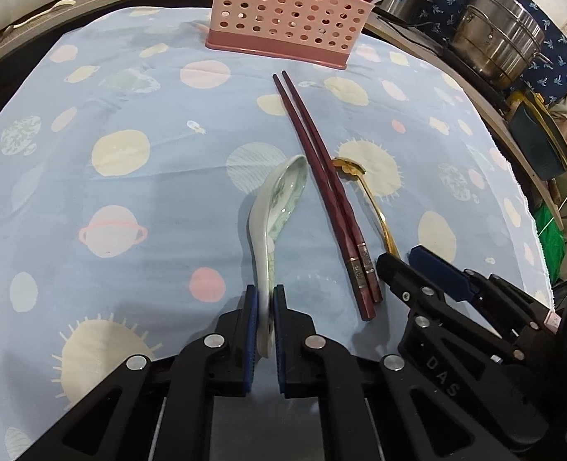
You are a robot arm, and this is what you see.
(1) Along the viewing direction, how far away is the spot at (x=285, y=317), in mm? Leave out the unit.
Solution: 94
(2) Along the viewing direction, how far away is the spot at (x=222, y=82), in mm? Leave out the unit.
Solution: 208
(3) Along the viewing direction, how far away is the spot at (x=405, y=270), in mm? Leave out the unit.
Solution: 137
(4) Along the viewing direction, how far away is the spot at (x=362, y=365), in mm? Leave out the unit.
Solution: 71
